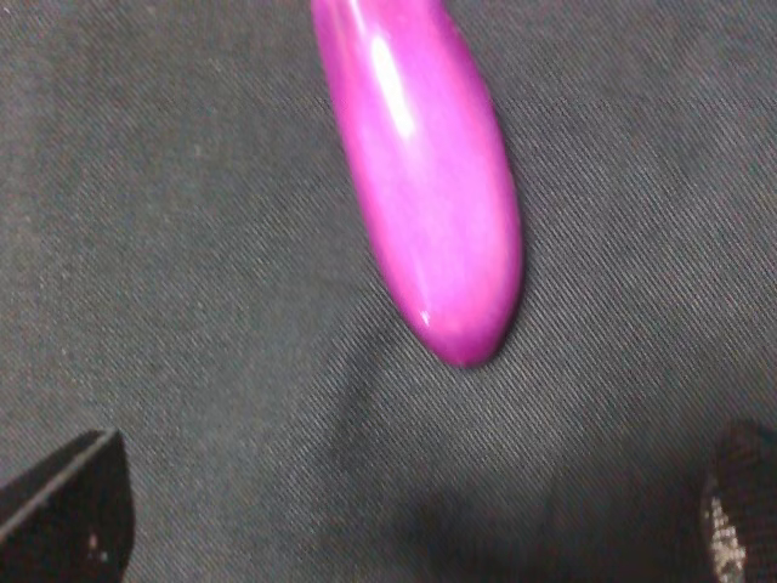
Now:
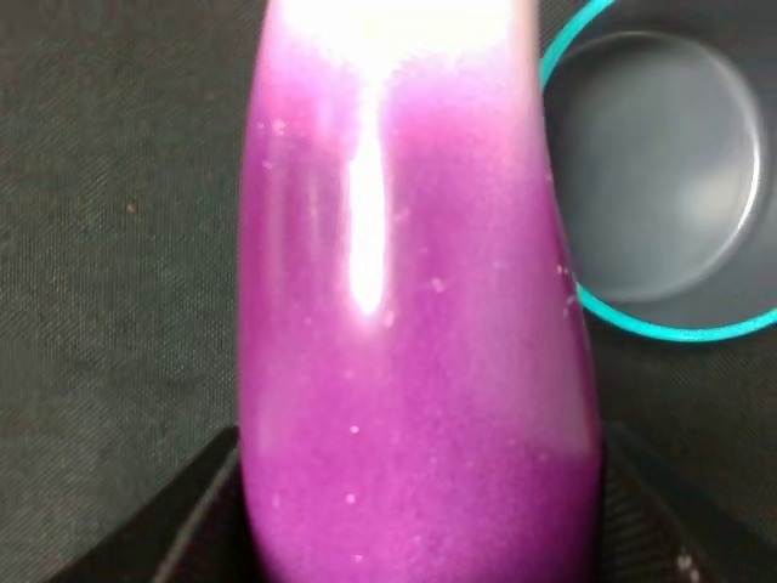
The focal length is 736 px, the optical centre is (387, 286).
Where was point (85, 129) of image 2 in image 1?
out of view
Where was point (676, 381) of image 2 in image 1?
out of view
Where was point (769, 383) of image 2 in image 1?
out of view
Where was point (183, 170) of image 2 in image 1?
out of view
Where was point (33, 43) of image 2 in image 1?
out of view
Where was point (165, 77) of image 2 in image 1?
out of view
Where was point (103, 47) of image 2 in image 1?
out of view
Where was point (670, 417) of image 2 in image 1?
out of view
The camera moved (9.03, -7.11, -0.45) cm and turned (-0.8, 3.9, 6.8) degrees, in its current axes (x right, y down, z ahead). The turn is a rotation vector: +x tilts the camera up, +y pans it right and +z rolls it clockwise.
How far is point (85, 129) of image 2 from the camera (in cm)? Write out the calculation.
Match in image 1: out of view, so can't triangulate
Depth ≈ 25.4 cm
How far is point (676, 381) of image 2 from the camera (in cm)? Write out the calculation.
Match in image 1: out of view, so can't triangulate
Depth ≈ 28.3 cm
